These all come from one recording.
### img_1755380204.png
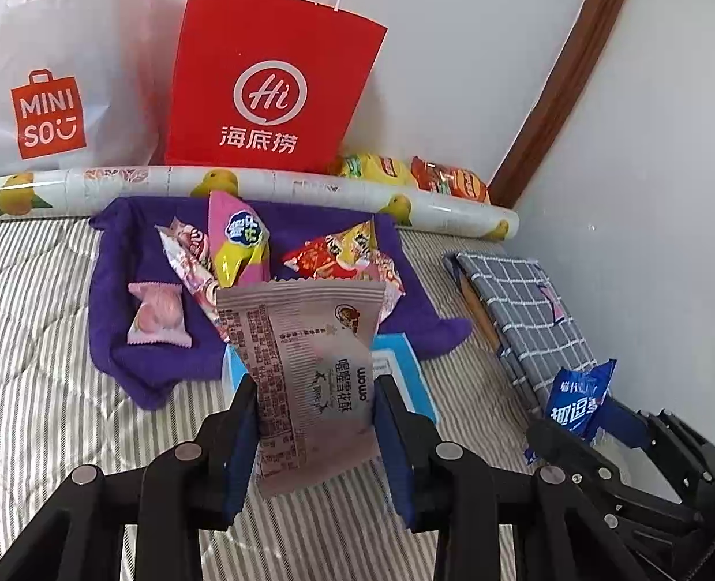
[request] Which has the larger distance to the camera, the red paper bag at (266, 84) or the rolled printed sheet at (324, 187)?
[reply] The rolled printed sheet
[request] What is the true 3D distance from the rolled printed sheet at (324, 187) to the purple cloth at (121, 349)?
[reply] Approx. 30.4 cm
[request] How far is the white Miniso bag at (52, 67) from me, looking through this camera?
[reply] Approx. 19.2 cm
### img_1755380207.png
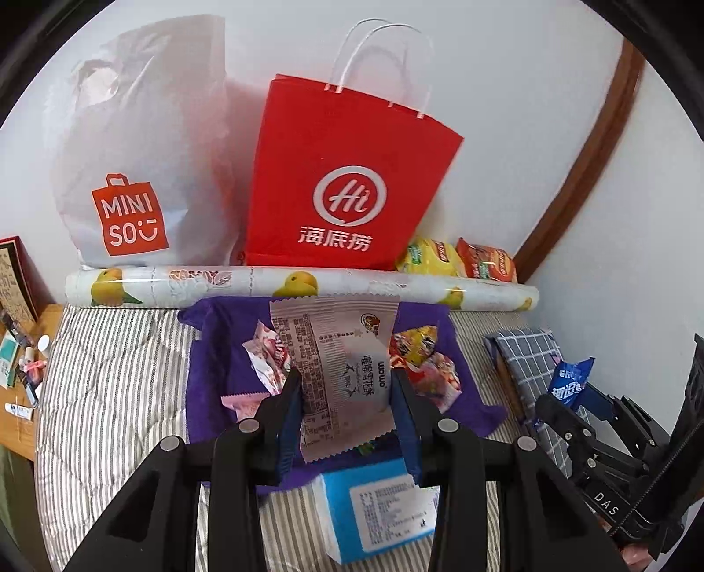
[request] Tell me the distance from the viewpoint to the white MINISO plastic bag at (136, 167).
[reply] Approx. 17.0 cm
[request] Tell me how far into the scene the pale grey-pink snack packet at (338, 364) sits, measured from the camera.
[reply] Approx. 10.9 cm
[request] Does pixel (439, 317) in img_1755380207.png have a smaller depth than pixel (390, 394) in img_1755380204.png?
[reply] No
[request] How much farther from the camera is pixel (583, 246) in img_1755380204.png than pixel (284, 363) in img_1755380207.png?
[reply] 33.7 cm
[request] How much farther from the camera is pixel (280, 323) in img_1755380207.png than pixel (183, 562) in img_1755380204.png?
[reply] 7.1 cm
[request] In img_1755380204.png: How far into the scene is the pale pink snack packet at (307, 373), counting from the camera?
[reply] Approx. 10.3 cm
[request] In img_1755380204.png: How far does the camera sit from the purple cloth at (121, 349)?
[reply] Approx. 21.5 cm
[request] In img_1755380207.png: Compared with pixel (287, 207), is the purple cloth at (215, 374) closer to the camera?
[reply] Yes
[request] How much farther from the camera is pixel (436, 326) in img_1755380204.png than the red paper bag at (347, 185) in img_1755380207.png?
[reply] 9.0 cm
